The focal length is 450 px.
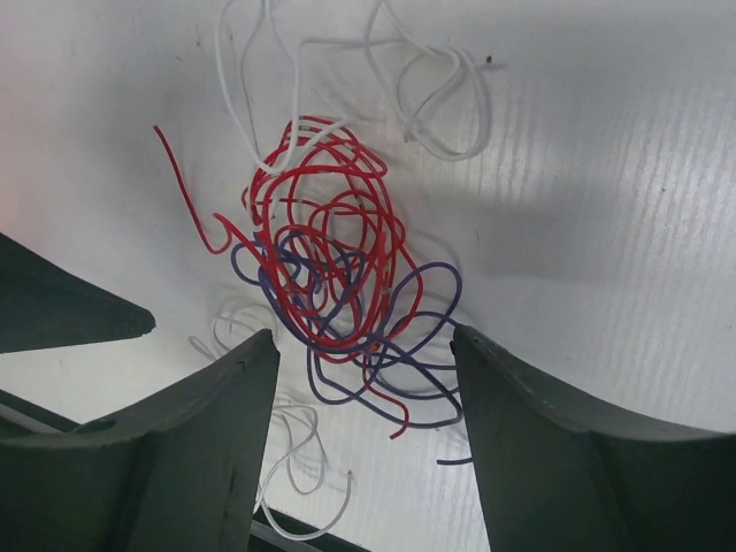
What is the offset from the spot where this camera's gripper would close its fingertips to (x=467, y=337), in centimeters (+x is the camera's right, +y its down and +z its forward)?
(3.0, -0.2, -1.9)

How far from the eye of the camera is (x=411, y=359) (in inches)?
7.29

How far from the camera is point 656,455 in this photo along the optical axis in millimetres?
45

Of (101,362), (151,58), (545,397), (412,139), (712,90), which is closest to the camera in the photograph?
(545,397)

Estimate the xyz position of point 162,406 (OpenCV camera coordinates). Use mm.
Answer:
(-39, 23, 84)

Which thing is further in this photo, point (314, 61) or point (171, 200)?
point (171, 200)

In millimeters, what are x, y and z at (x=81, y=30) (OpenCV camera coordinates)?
(-136, -119, 210)

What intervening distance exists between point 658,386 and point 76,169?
11.19 inches

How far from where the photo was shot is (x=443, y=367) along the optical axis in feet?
0.595

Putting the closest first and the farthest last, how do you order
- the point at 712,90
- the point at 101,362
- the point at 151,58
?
the point at 712,90 → the point at 151,58 → the point at 101,362

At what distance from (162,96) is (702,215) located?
21.5cm

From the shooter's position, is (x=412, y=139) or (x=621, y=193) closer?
(x=621, y=193)

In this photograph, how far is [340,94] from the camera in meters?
0.169

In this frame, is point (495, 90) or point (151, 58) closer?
point (495, 90)

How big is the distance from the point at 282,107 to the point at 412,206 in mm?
67

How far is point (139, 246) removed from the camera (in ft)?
0.763

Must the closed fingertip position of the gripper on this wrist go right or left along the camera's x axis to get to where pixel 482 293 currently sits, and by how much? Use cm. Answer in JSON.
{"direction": "right", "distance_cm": 4.3}

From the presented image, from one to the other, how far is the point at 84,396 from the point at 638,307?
1.041 ft

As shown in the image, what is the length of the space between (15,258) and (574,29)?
193 mm

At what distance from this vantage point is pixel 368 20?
0.517ft

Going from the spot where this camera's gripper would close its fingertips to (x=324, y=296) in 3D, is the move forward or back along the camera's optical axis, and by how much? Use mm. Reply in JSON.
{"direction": "forward", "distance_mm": 40}

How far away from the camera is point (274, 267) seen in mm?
180

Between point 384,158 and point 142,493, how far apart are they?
137 millimetres

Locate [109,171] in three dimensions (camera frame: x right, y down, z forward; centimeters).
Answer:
(-13.2, -5.6, 22.7)

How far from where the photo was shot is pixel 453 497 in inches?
7.74

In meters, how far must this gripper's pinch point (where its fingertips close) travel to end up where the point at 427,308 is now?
0.037

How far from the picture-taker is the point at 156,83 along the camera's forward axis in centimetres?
20.1
